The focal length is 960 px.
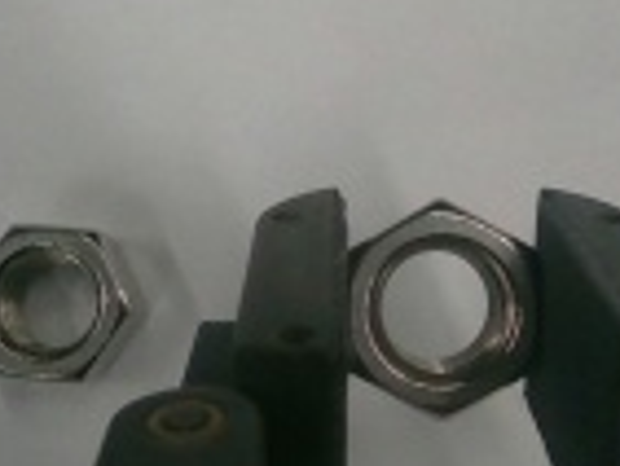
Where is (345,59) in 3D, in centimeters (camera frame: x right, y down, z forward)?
(0.5, -2.6, 14.4)

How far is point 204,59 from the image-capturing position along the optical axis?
0.475 ft

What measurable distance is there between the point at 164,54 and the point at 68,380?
5.0 centimetres

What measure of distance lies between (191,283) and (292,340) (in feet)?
0.207

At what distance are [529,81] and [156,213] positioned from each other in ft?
0.195

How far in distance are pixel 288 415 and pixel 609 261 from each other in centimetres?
3.3

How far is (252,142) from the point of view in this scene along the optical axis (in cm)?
14.3

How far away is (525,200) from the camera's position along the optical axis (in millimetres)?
141

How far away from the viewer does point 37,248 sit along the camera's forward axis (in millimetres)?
129

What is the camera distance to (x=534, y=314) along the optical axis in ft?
0.331

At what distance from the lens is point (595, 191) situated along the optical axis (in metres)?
0.141

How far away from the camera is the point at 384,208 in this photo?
0.141 m

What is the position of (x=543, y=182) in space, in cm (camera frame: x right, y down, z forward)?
(3.5, -0.8, 14.2)

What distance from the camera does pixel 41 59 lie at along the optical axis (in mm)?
145

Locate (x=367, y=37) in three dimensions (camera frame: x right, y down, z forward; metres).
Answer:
(0.009, -0.030, 0.145)

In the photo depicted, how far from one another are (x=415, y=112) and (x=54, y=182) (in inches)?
2.15

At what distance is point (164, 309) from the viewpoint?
0.140m
